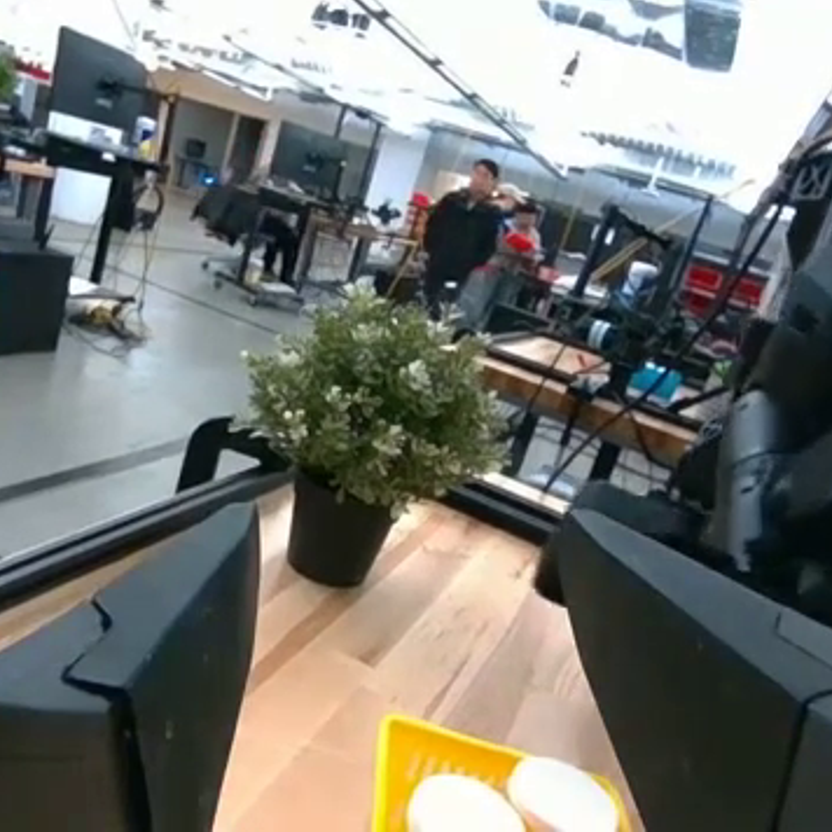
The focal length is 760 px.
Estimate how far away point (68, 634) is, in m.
0.069
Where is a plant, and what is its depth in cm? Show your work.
Position in the image: (372, 403)
Edge pixels: (280, 452), (478, 353)
Apparent size = √((478 - 280)² + (452 - 353)²) = 221 px
Real size ≈ 15.2 cm
Depth = focal length · real size / apparent size = 760 · 15.2 / 221 = 52.3 cm
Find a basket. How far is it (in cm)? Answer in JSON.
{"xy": [424, 751], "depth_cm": 33.9}
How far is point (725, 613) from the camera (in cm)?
7.3
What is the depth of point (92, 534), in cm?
50.7
